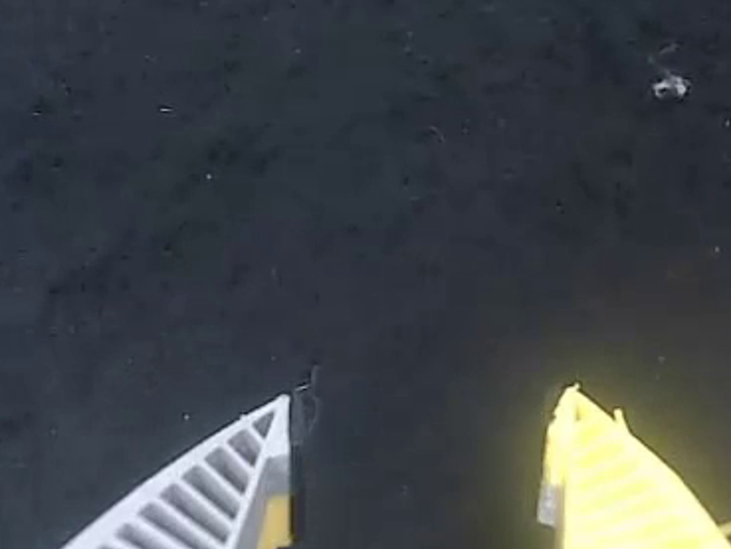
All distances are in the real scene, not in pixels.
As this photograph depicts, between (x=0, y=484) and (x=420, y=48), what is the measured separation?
0.448 ft

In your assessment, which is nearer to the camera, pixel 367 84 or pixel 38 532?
pixel 38 532

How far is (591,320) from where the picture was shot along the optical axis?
0.21m

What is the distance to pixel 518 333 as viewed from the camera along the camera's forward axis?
0.683 feet

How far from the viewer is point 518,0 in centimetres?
22.3

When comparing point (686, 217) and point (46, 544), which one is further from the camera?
point (686, 217)

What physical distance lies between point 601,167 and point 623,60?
28 mm

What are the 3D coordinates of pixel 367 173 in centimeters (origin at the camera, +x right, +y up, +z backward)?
(0.0, 2.4, -21.1)

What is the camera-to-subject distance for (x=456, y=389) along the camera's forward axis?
0.671 ft

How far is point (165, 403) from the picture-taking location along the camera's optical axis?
19.9 centimetres

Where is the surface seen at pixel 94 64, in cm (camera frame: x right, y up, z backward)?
(-6.2, 4.8, -21.1)

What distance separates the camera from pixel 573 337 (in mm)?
209

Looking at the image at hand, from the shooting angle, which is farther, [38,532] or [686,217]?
[686,217]

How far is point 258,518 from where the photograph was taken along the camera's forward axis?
105mm

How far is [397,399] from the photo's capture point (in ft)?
0.67

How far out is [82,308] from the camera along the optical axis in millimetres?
201

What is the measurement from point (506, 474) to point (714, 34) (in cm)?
12.2

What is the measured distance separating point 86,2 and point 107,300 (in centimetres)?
7.0

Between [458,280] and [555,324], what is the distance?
0.03 metres

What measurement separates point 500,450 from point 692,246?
0.07m

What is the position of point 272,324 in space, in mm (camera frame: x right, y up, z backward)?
(-21, -11, -204)
